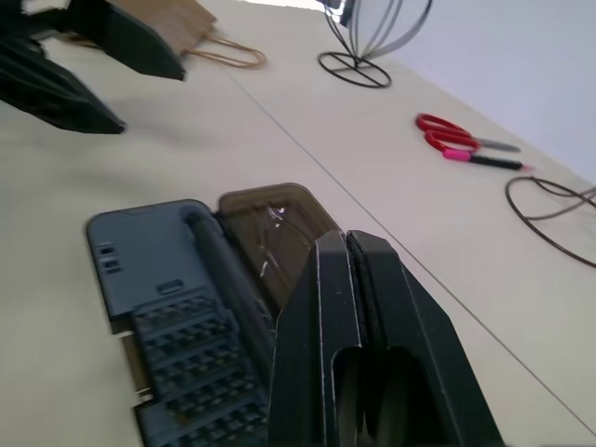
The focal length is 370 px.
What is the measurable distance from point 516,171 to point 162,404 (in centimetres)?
50.6

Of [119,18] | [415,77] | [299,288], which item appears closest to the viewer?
[299,288]

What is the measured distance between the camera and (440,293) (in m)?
0.285

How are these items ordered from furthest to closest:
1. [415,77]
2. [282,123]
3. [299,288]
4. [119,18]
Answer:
[415,77] → [282,123] → [119,18] → [299,288]

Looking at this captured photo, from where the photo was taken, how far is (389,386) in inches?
2.38

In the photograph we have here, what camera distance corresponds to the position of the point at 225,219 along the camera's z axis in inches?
10.67

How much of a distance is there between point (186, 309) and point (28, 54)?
15.2 centimetres

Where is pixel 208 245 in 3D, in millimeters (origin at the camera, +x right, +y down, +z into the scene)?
(-54, 14, 232)

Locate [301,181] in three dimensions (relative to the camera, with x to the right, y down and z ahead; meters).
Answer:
(0.006, -0.039, 0.347)

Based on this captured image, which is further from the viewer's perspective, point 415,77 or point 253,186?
point 415,77

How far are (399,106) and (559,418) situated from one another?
447mm

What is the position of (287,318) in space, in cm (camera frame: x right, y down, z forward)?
(-0.1, 1.7, 6.6)

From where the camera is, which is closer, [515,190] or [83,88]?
[83,88]

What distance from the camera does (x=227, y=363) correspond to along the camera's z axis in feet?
0.600

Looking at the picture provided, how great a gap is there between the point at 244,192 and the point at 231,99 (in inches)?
7.33

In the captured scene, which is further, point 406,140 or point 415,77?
point 415,77

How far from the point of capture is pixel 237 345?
0.626 ft

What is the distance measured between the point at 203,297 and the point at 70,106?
0.126 metres

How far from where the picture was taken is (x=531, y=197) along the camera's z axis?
1.456 ft

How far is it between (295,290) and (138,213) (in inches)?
7.86

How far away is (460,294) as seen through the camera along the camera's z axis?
11.37 inches

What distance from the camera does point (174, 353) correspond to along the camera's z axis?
18.0 centimetres

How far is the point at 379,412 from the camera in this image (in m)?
0.063
